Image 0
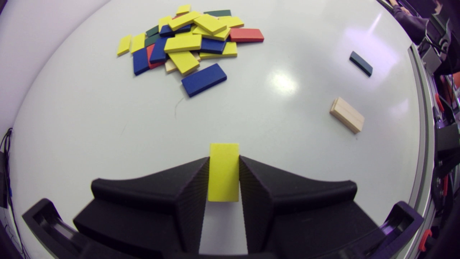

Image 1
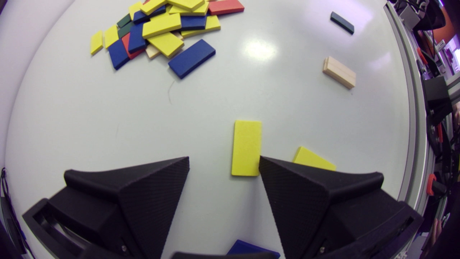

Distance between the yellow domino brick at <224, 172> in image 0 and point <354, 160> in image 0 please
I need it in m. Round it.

0.13m

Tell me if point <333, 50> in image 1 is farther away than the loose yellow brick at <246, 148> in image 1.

Yes

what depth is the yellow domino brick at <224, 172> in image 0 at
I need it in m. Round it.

0.13m

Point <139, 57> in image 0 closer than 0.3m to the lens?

Yes

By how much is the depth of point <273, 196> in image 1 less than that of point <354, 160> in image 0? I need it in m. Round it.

0.02m

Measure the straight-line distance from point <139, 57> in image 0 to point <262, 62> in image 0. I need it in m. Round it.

0.15m

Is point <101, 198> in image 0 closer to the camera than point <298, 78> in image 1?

Yes

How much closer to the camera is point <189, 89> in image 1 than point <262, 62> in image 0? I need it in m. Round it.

0.03m

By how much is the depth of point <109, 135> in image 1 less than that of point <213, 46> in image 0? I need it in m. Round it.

0.04m

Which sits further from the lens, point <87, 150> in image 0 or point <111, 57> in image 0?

Point <111, 57> in image 0

